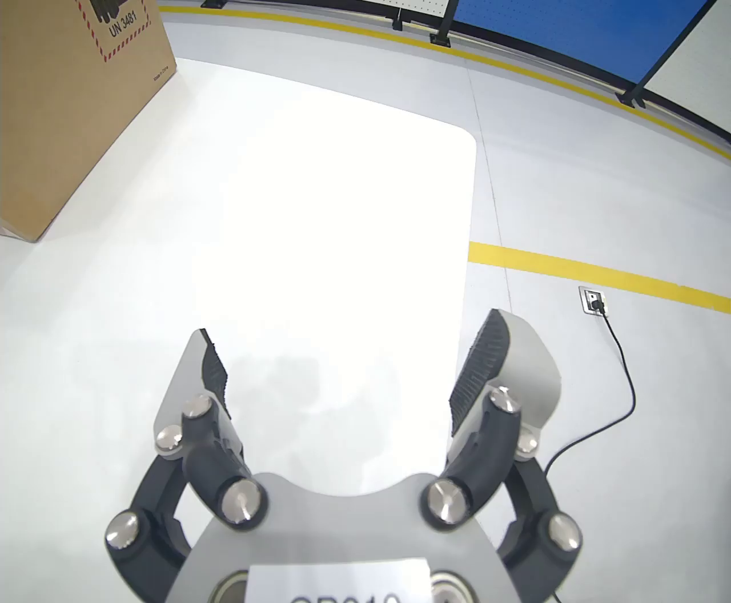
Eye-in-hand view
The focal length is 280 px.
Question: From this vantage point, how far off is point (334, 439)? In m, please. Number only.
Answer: 0.216

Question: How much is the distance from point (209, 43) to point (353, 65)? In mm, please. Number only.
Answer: 833

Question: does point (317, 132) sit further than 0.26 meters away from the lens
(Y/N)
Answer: Y

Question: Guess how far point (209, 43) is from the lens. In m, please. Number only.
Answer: 1.481

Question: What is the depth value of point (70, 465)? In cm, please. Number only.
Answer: 19.6

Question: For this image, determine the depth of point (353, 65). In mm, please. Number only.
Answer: 1527

